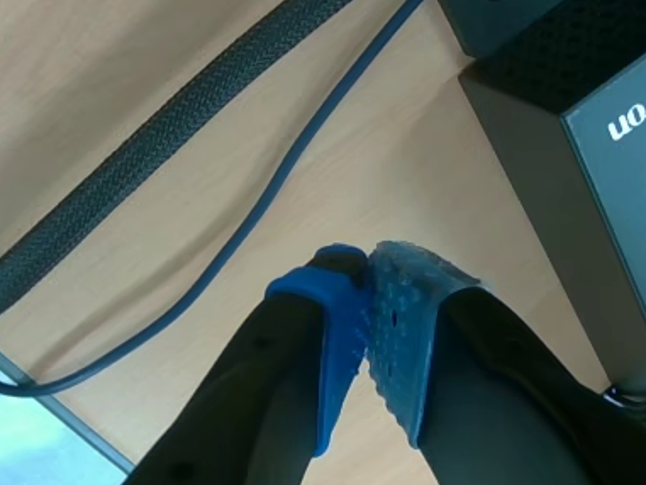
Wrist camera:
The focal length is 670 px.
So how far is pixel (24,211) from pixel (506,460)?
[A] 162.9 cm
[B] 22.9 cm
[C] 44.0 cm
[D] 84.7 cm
[B]
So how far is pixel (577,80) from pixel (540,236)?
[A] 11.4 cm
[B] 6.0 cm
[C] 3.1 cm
[A]
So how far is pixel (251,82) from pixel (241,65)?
0.9 cm
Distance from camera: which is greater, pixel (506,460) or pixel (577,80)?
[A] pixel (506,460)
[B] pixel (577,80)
[B]
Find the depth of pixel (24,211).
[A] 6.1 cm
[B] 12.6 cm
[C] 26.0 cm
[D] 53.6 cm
[C]
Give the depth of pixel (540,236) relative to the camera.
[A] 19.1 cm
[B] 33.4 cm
[B]
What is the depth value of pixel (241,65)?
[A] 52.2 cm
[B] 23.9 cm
[B]
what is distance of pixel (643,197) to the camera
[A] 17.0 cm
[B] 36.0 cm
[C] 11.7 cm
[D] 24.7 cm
[D]
